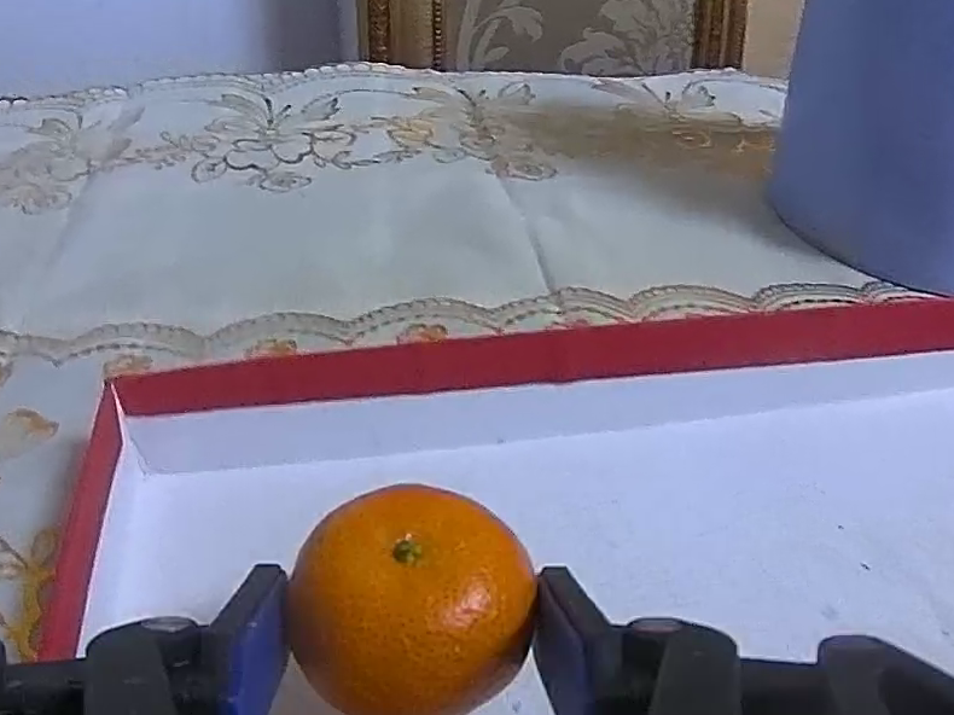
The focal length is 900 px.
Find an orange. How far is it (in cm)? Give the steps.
Position in the image: (411, 591)
Edges: (289, 585), (530, 629)
Size in pixels = sqrt((530 - 289)^2 + (629 - 585)^2) = 245 px
Real size ≈ 3.8 cm
Distance from the camera = focal length * real size / size in pixels = 900 * 3.8 / 245 = 14.0 cm
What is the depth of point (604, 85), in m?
0.56
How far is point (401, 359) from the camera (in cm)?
25.6
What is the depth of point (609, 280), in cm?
35.4
